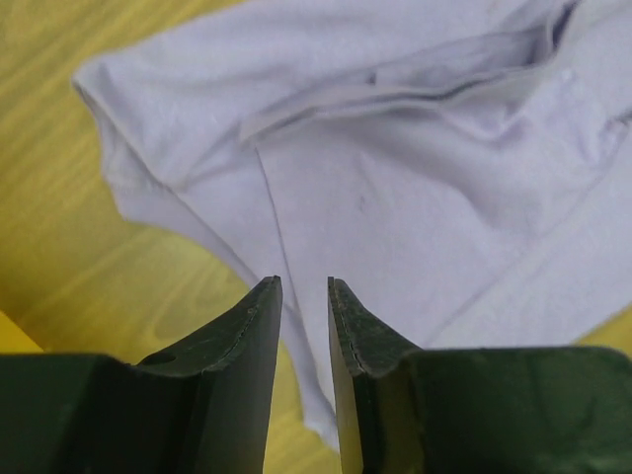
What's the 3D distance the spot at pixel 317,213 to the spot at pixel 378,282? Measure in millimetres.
Approx. 56 millimetres.
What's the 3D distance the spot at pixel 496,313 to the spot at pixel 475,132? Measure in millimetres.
Approx. 111 millimetres.
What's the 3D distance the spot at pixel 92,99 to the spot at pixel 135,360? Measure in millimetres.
Approx. 153 millimetres.
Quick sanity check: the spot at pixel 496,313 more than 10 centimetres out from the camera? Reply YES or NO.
YES.
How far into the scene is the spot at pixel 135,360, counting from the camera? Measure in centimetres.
Approx. 23.7 centimetres.
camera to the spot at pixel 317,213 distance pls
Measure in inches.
Approx. 8.8 inches.
